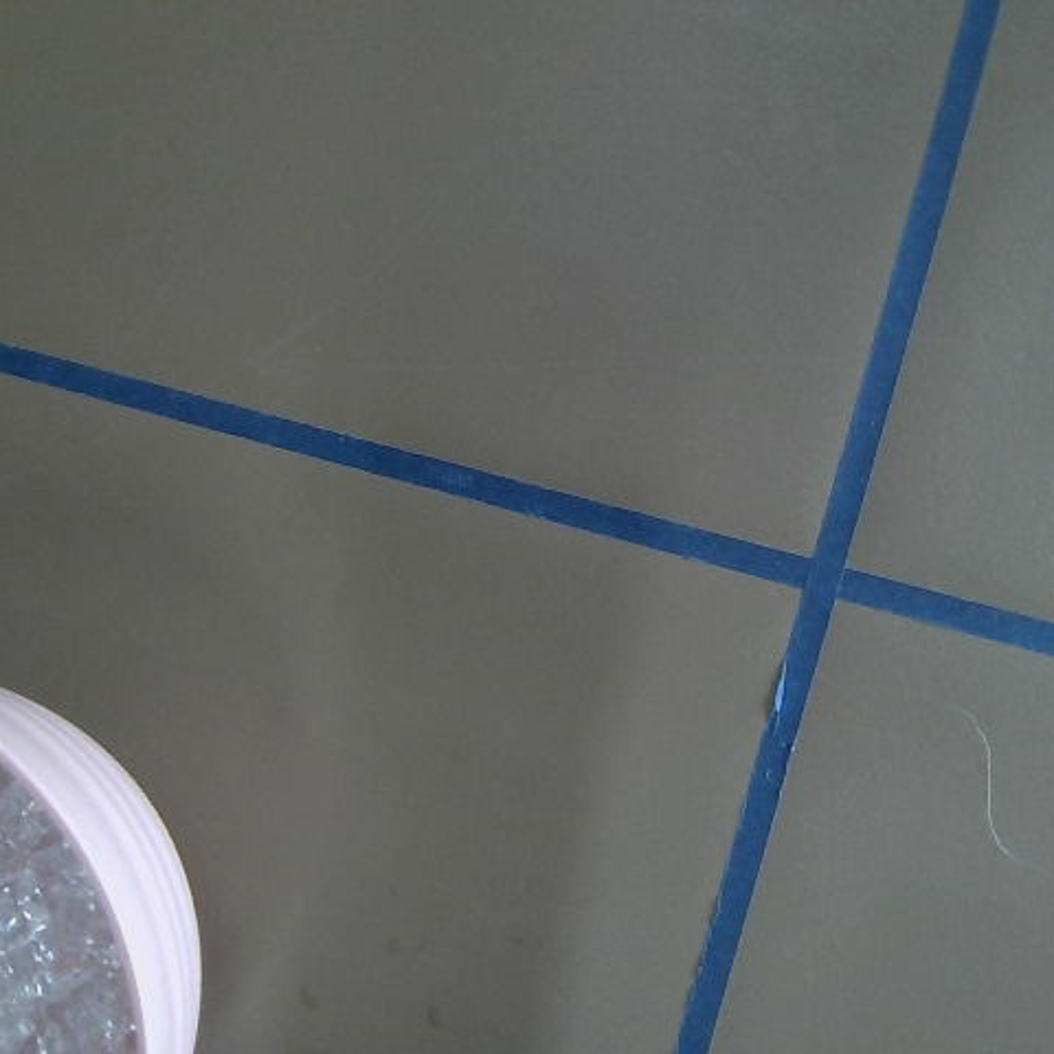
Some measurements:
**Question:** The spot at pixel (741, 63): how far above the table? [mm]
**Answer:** 0 mm

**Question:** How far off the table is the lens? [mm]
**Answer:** 327 mm

